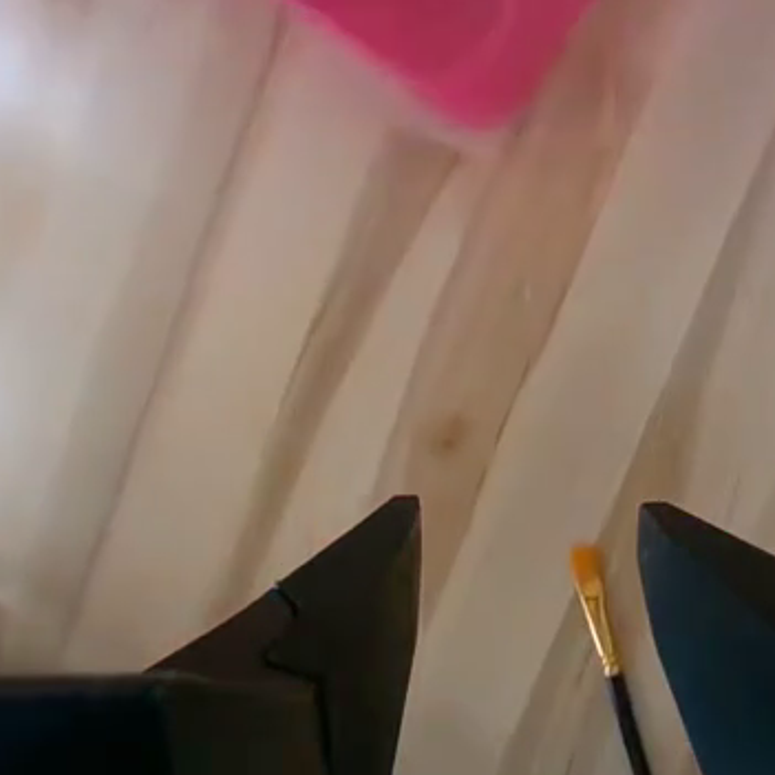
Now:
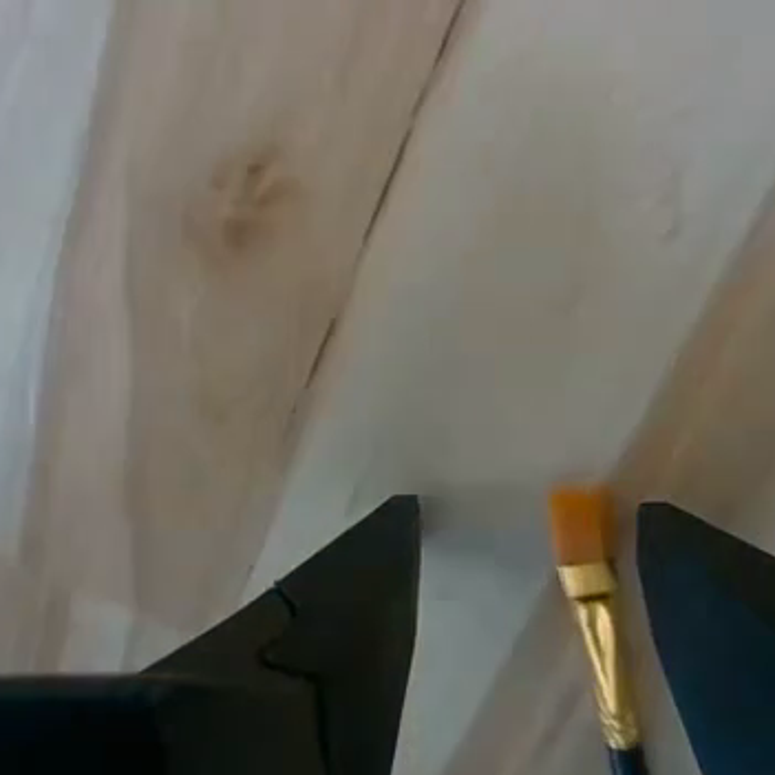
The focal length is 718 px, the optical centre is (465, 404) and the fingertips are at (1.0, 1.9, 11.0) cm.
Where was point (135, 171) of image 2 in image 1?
[414, 427]
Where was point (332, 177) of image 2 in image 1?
[484, 419]
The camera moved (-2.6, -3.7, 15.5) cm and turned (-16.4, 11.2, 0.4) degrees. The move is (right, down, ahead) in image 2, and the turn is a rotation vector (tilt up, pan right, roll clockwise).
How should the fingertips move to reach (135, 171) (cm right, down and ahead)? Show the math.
Same point in image 1: (414, 427)
Lens distortion: small
Corrected for the turn = (414, 427) rotated by (16.4, -11.2, -0.4) degrees = (263, 215)
Shift in x = 263 − 135 = 128 px
Pixels from centre = 263 − 465 = -202 px
Depth = (focal length × move right − pixels from centre × move ahead) ÷ shift = (718 × (-2.6) − (-202) × 15.5) ÷ 128 = (-1866.8 − (-3131)) ÷ 128 = 1264.2 ÷ 128 = 9.9 cm
Right of the camera = (x − centre x) × depth ÷ focal length = (135 − 465) × 9.9 ÷ 718 = -4.6 cm
Down from the camera = (y − centre y) × depth ÷ focal length = (171 − 404) × 9.9 ÷ 718 = -3.2 cm
Offset = (right, down, depth) − fingertips = (-4.6, -3.2, 9.9) − (1.0, 1.9, 11.0) = (-5.6, -5.1, -1.1) cm
Between the fingers? no
